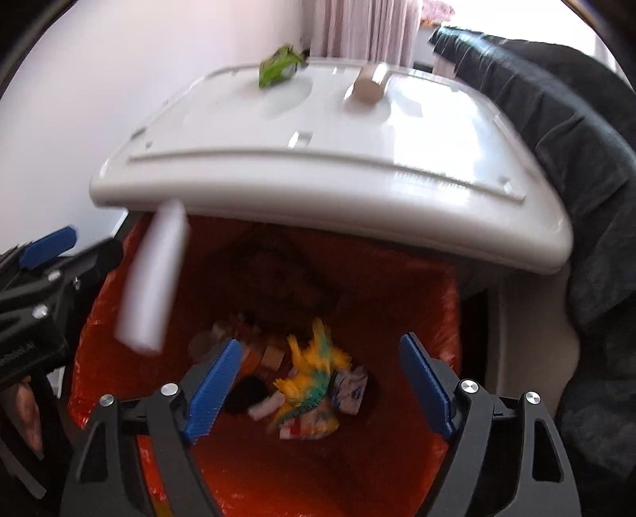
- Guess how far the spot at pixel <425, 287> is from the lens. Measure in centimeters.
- About 21.7 cm from the camera.
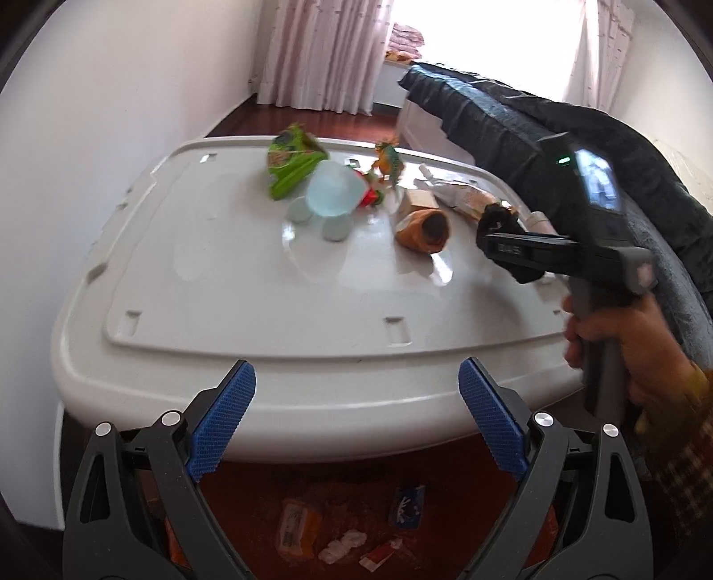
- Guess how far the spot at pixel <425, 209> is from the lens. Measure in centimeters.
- About 28.2 cm from the camera.
